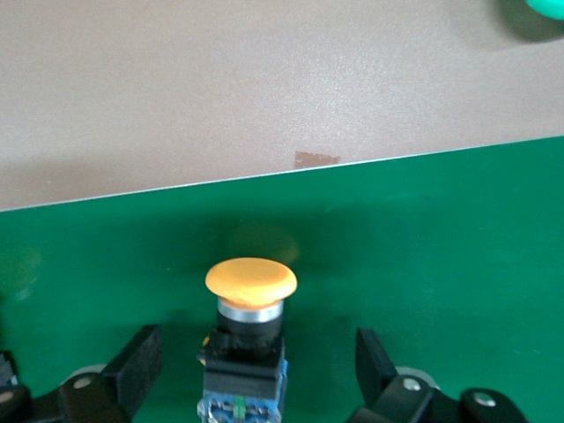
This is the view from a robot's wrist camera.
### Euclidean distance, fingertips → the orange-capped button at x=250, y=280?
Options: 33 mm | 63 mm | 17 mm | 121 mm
33 mm

